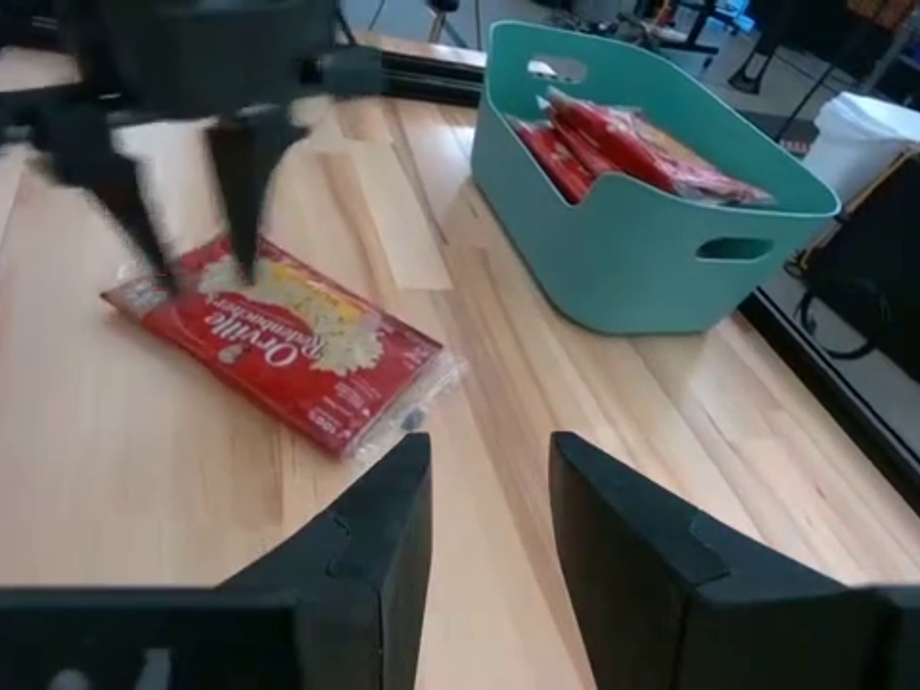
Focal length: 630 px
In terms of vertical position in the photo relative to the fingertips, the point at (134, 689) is further down.
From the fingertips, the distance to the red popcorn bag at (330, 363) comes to 0.24 m.
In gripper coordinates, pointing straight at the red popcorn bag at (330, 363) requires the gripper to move down.
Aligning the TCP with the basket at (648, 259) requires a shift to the right.
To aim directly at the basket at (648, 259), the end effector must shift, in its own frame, down.
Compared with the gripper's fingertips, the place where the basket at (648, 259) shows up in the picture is higher.
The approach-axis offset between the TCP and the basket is 0.28 m.
